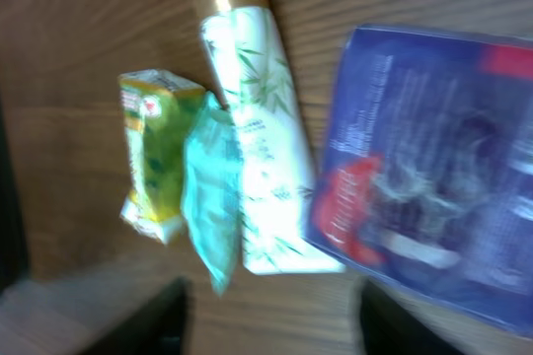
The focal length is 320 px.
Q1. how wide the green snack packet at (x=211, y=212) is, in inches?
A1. Approximately 1.5 inches

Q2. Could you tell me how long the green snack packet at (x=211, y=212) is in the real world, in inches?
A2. Approximately 5.2 inches

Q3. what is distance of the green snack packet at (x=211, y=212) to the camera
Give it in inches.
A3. Approximately 8.8 inches

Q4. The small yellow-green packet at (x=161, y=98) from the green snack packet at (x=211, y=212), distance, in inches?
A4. Approximately 3.5 inches

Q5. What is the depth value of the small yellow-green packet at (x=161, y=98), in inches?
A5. Approximately 8.8 inches

